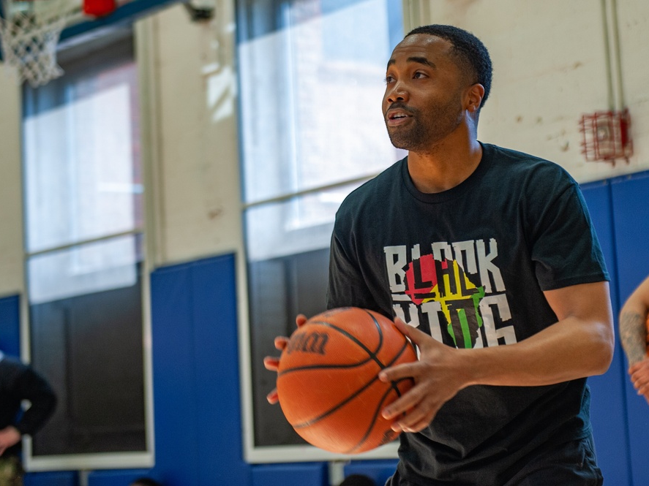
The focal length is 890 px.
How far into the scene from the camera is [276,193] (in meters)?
6.88

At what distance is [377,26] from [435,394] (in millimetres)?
4706

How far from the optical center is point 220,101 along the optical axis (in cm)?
725

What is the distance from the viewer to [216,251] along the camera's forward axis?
720cm

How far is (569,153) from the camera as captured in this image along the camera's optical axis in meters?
5.02

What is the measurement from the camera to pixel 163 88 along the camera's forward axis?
25.3 feet

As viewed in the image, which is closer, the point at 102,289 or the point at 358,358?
the point at 358,358

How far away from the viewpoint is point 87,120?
27.8 feet

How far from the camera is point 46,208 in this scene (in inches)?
343

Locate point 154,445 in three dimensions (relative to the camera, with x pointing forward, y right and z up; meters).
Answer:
(7.34, -1.40, -1.67)

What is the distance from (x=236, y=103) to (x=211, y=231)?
1059 millimetres

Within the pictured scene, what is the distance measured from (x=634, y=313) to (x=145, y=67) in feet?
16.7

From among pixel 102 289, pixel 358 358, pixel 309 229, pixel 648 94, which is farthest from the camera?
pixel 102 289

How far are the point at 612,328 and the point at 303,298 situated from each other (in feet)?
14.5

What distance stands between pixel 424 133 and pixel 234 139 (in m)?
4.60

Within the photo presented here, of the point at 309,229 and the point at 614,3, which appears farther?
the point at 309,229

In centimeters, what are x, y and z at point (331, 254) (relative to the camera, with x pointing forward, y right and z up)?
(290, 2, -4)

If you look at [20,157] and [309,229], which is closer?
[309,229]

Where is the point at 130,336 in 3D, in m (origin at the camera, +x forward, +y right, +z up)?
(7.85, -1.71, -0.83)

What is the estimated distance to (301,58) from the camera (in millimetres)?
6811

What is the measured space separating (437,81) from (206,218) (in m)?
4.80

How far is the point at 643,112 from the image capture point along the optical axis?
470cm

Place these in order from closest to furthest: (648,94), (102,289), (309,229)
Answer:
(648,94), (309,229), (102,289)
